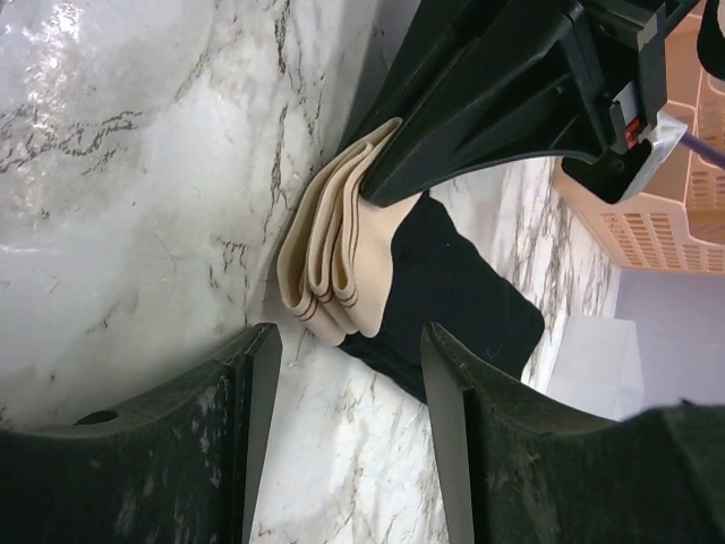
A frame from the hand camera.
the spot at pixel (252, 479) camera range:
0.11 metres
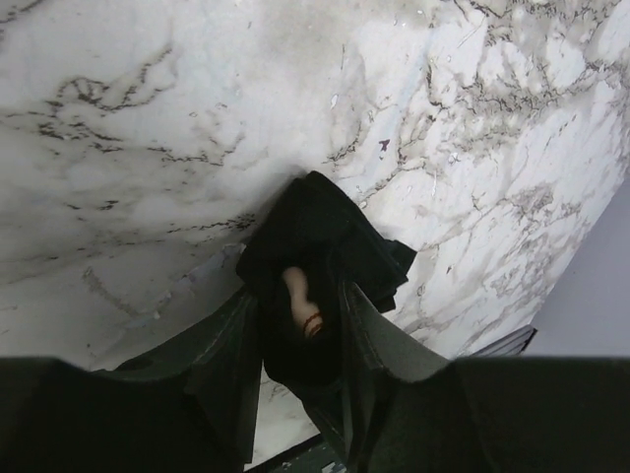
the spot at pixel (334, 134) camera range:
0.14 metres
